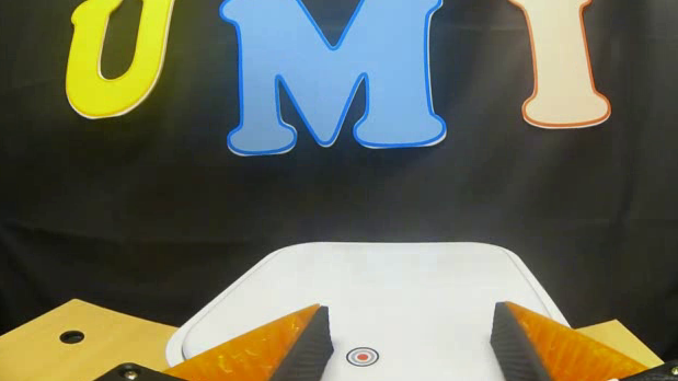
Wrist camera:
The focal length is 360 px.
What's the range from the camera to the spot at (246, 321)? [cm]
Close to 18.7 centimetres.
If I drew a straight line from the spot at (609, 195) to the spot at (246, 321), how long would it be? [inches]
Just about 22.6 inches.
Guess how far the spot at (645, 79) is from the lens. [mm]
Somewhere near 401 millimetres.
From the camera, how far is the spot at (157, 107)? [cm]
Its depth is about 50.9 centimetres.
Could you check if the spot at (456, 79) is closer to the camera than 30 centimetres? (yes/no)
No
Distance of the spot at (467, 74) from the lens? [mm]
467 millimetres.
